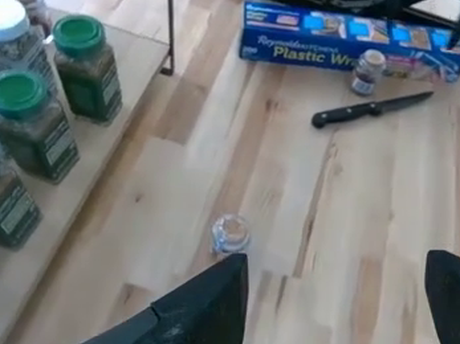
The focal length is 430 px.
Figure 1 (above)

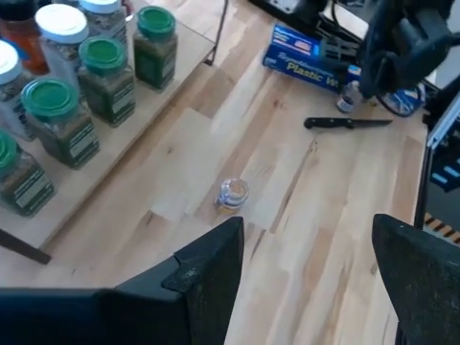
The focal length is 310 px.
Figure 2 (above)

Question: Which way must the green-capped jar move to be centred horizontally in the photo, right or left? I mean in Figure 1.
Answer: Right

